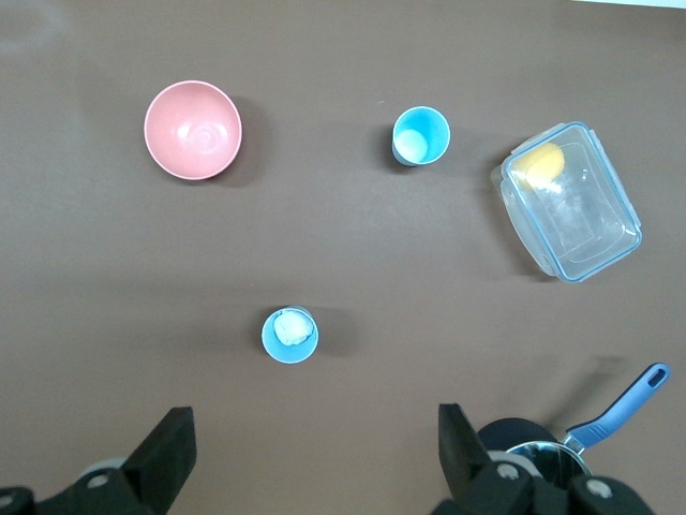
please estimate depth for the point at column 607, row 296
65.8 centimeters
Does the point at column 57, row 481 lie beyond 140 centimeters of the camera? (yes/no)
no
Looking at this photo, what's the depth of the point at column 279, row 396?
65.7 centimeters
